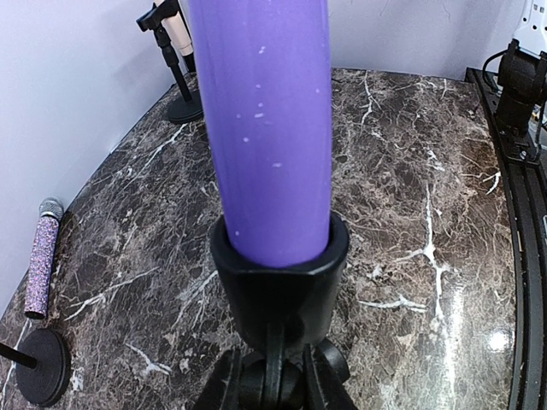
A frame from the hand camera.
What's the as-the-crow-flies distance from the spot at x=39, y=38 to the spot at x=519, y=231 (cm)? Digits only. 80.3
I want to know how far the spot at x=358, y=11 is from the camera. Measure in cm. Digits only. 51.4
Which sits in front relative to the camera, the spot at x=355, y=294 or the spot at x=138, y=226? spot at x=355, y=294
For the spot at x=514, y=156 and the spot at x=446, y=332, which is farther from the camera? spot at x=514, y=156
